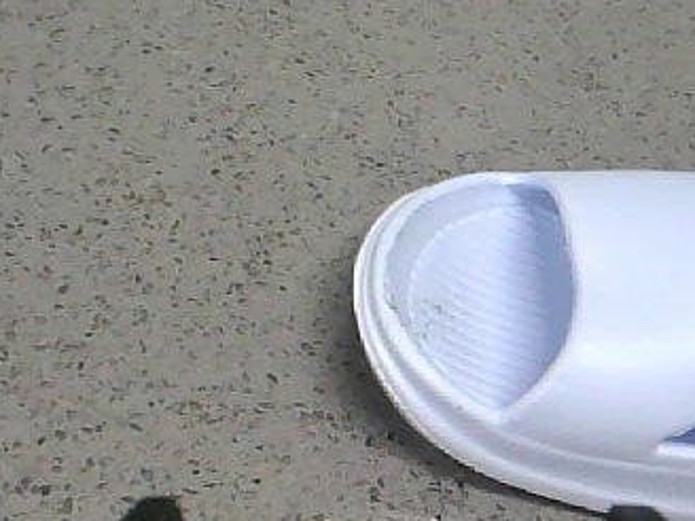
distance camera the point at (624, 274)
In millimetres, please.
241 millimetres
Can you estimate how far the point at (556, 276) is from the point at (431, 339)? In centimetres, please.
3.8 centimetres
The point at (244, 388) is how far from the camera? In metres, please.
0.256 metres
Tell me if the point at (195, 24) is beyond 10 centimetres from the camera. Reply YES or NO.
YES
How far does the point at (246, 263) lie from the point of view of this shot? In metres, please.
0.279 metres
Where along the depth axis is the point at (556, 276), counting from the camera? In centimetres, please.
25.8 centimetres
